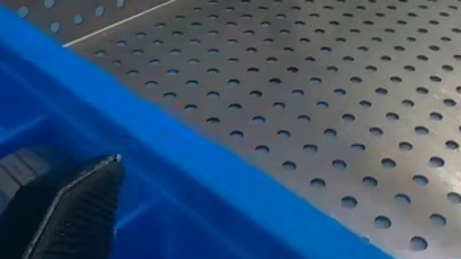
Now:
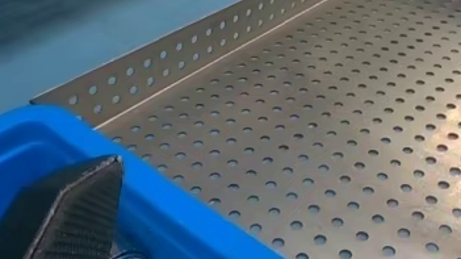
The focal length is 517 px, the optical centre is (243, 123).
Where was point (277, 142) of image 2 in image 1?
[266, 77]
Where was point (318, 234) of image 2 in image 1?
[316, 178]
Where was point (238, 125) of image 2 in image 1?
[222, 55]
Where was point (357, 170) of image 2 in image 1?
[363, 109]
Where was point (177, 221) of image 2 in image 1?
[136, 132]
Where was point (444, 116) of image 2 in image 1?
out of view
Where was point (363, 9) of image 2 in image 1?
out of view
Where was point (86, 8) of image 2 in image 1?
out of view
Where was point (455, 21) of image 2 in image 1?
out of view
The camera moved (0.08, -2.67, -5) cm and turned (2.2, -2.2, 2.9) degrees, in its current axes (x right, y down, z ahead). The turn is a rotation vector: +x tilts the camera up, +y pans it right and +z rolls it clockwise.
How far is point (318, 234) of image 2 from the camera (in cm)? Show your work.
In image 1: (316, 178)
Lens distortion: small
Corrected for the turn = (316, 178) rotated by (-2.2, 2.2, -2.9) degrees = (340, 194)
Shift in y = 194 − 234 = -40 px
Pixels from centre = 194 − 123 = 71 px
Depth = (focal length × move down − pixels from centre × move ahead) / shift = (517 × (-2.67) − 71 × (-5)) / (-40) = (-1380.39 − (-355)) / (-40) = -1025.39 / (-40) = 25.6 cm
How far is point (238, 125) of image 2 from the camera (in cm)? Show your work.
In image 1: (222, 55)
Lens distortion: small
Corrected for the turn = (222, 55) rotated by (-2.2, 2.2, -2.9) degrees = (239, 76)
Shift in y = 76 − 125 = -49 px
Pixels from centre = 76 − 123 = -47 px
Depth = (focal length × move down − pixels from centre × move ahead) / shift = (517 × (-2.67) − (-47) × (-5)) / (-49) = (-1380.39 − 235) / (-49) = -1615.39 / (-49) = 33.0 cm
